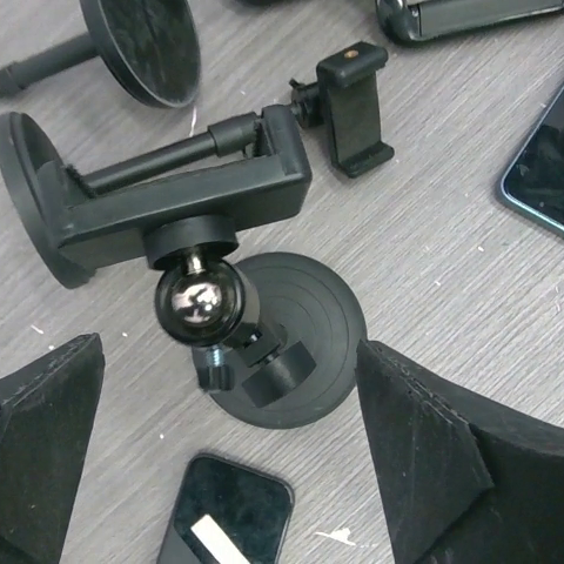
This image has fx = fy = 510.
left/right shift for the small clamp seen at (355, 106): right 0.076m
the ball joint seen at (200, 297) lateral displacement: left 0.009m
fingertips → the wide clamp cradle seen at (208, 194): 0.052m
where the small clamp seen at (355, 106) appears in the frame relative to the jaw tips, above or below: above
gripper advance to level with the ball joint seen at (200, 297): 0.031m
